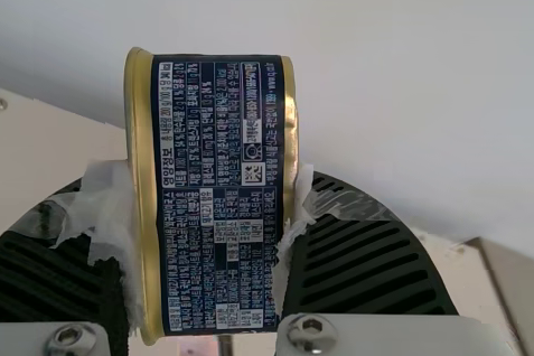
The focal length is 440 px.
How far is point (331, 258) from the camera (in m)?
0.10
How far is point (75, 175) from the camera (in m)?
0.43
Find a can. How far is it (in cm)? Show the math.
Position in the image: (212, 119)
Endpoints: (208, 55), (223, 333)
Apparent span = √((223 − 208)² + (333 − 55)²) = 278 px
Physical span ≈ 7.6 cm
Depth = focal length × physical span ÷ apparent span = 440 × 7.6 ÷ 278 = 12.0 cm
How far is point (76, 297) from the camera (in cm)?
8.3
